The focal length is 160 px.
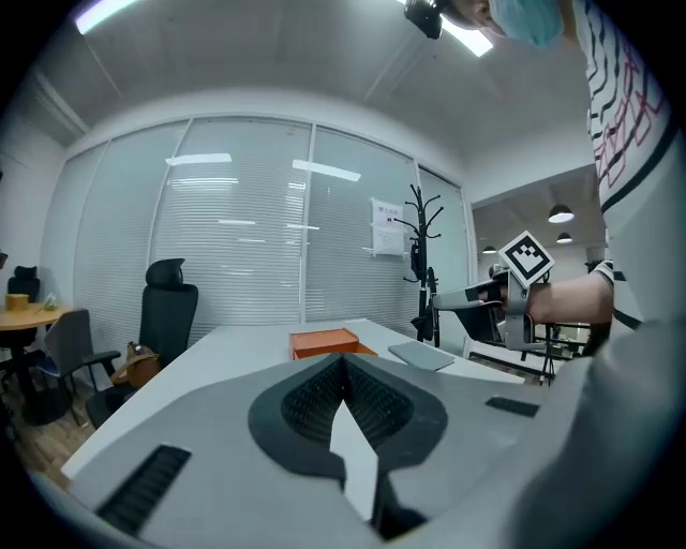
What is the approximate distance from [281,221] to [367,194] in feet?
2.421

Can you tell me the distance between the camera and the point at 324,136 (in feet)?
3.827

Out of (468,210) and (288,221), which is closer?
(288,221)

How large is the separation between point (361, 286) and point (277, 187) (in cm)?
96.5

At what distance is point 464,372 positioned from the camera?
0.398 m

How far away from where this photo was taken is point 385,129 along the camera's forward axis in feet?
4.686

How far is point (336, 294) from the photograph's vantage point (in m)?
1.158

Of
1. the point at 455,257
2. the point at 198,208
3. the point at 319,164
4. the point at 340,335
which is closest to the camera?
the point at 340,335

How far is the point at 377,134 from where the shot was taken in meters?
1.387

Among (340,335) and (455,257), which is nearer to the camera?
(340,335)

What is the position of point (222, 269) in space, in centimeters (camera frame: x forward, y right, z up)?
(89.6, -76.4, 2.7)

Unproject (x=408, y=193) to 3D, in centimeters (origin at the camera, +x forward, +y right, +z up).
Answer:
(144.8, 65.8, 79.8)

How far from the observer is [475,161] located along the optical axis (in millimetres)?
1785

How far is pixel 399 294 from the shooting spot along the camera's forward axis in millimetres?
1355

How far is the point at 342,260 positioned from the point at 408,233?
704 mm

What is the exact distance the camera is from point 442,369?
1.442 ft

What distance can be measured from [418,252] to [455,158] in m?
2.121
